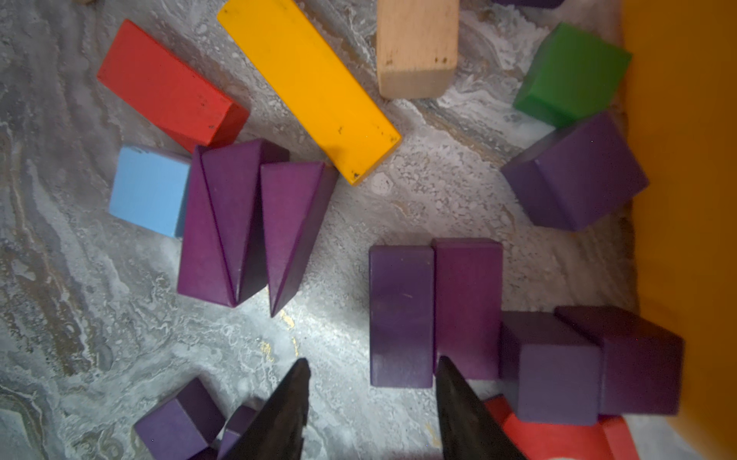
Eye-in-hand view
Q: Compared to 2 centimetres, is the blue block @ (149,191) wider? Yes or no?
A: yes
Q: depth of the red block @ (557,438)
Use a full sentence.
A: The z-distance from the camera to the red block @ (557,438) is 11.3 centimetres.
Q: How far away from the viewer does the blue block @ (149,191) sit? Use a full sentence.
A: Measured from the camera, the blue block @ (149,191) is 10.5 centimetres away.
